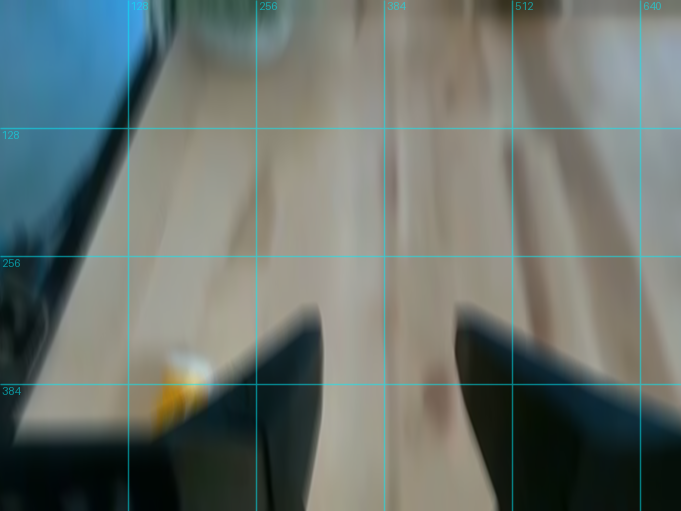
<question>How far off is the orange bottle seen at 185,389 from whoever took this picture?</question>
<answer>Depth: 26.8 cm.</answer>
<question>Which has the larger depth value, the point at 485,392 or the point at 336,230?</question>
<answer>That's the point at 336,230.</answer>
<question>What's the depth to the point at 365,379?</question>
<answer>Somewhere near 28.7 cm.</answer>
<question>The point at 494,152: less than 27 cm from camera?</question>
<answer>No.</answer>
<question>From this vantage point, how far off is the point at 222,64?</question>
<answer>About 44.4 cm from the camera.</answer>
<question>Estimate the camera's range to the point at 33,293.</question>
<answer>It's roughly 31.1 cm from the lens.</answer>
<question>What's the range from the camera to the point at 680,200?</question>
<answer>Looks like 35.8 cm.</answer>
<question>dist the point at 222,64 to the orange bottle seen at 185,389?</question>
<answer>approx 31.6 cm</answer>
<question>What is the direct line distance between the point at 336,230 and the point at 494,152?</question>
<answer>Around 15.4 cm.</answer>
